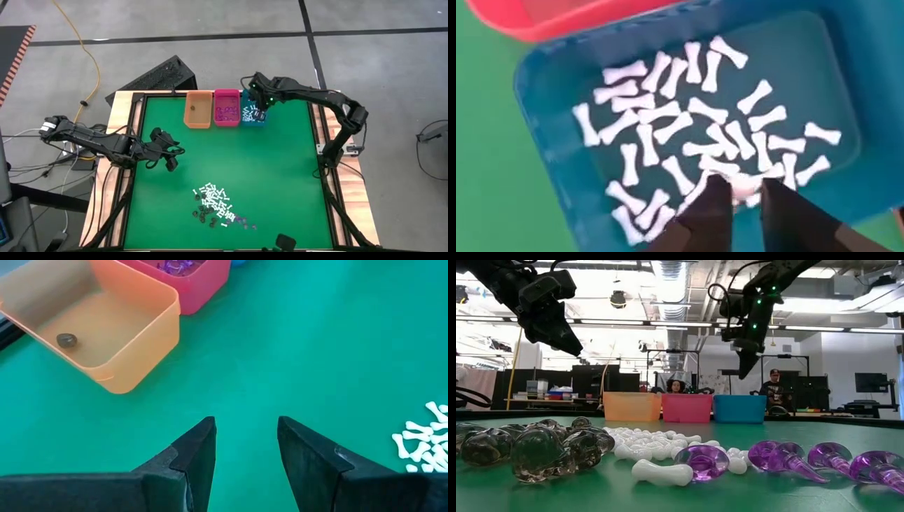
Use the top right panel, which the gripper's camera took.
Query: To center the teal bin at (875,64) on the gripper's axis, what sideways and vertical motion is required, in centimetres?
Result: 8.4 to the right and 2.0 up
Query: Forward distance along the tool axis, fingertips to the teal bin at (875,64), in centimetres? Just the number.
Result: 11.0
